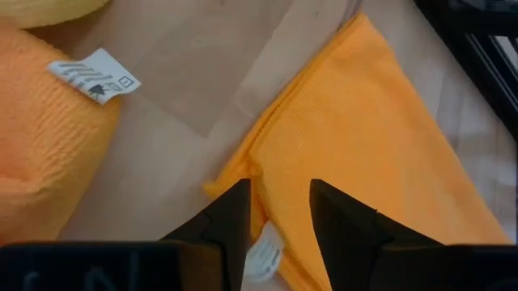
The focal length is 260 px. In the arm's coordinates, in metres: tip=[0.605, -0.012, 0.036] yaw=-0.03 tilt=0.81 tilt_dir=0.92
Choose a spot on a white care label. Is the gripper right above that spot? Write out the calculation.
White care label: at (263, 255)
Where the gripper would land: (253, 199)
Gap right in the picture ≈ 0.005 m
Gap up in the picture ≈ -0.027 m
Picture right, in the arm's axes = (cos(yaw), sin(yaw)) = (cos(-0.03), sin(-0.03)) = (1.000, -0.030)
Picture up, in the arm's axes = (-sin(yaw), cos(yaw)) = (0.030, 1.000)
Move = gap right × picture right + gap up × picture up = 0.005 × (1.000, -0.030) + (-0.027) × (0.030, 1.000) = (0.004, -0.027) m
New position = tip + move = (0.605, -0.012) + (0.004, -0.027) = (0.609, -0.039) m
Length of the move = √(0.004² + (-0.027)²) = 0.027 m
Lined up (within 0.02 m)? 0.027 ≥ 0.02, so no
